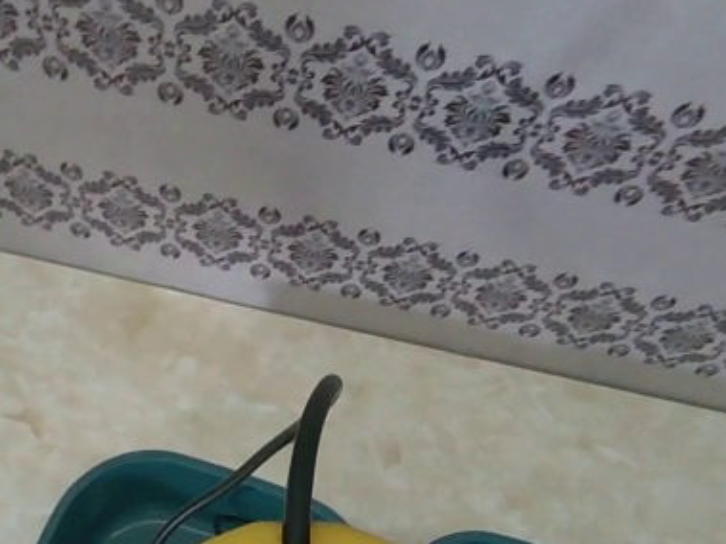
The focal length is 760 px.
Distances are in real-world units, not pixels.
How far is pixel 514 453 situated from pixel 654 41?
273mm

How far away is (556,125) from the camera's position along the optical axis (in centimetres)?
36.3

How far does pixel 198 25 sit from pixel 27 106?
118 millimetres

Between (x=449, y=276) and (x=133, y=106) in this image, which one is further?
(x=449, y=276)

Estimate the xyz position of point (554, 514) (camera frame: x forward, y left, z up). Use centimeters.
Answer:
(47.6, -11.7, -15.0)

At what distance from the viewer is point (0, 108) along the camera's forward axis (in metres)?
0.393

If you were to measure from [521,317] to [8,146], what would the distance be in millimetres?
328

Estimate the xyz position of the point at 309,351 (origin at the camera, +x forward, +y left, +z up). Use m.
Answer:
(0.505, 0.037, -0.053)

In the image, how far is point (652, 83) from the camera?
33.9 cm

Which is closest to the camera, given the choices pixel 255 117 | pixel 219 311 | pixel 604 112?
pixel 604 112

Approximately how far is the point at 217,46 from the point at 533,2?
141 mm

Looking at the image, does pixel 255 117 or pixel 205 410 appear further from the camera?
pixel 205 410

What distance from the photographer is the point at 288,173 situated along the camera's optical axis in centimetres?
40.9

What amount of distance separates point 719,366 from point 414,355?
19.5 centimetres

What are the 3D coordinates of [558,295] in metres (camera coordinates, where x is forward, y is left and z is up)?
(0.467, -0.117, -0.014)

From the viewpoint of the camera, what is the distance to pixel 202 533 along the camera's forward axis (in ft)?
1.370

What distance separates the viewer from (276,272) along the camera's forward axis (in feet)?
1.584

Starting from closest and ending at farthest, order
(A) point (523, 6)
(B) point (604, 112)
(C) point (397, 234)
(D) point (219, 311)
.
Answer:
(A) point (523, 6), (B) point (604, 112), (C) point (397, 234), (D) point (219, 311)

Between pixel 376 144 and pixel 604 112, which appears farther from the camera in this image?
pixel 376 144

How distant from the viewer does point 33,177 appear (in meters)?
0.436

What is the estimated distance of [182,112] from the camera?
38.2cm

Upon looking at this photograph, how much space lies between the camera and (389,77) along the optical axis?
35.2 centimetres

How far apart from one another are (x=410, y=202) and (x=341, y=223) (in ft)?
0.147
